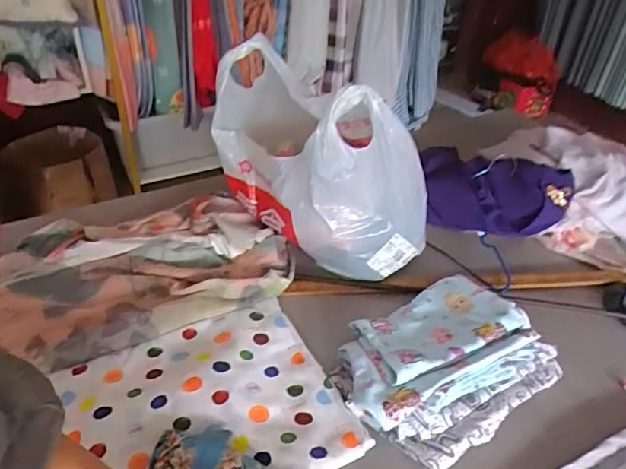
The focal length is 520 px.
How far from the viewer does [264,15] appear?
6.394 feet

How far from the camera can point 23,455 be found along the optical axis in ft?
1.001

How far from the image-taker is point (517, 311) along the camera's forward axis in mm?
646

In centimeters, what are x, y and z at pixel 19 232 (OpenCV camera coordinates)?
(-45.9, -0.2, 80.3)

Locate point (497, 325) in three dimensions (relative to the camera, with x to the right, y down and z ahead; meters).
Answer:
(0.221, 0.109, 0.620)

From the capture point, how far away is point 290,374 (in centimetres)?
61.8

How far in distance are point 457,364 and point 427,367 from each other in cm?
3.6

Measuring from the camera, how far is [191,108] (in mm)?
1979

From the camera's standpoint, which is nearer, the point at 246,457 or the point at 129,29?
the point at 246,457

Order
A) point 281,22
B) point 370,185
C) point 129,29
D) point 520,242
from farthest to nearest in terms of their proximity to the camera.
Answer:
point 281,22 > point 129,29 > point 520,242 > point 370,185

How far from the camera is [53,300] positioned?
690mm

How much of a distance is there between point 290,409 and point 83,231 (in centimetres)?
44.3

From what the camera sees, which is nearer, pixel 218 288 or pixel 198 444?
pixel 198 444

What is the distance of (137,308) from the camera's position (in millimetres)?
706

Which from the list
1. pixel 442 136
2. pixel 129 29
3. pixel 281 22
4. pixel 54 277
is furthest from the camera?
pixel 281 22

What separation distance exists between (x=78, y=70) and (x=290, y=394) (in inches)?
64.76

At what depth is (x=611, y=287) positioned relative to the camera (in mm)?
761

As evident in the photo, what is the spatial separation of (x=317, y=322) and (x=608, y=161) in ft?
1.861

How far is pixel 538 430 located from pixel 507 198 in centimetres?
38.7

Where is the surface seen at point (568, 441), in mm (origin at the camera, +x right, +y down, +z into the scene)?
(284, 230, 577)

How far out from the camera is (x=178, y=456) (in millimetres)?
512

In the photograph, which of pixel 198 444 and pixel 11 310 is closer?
pixel 198 444

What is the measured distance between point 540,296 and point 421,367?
0.275 meters
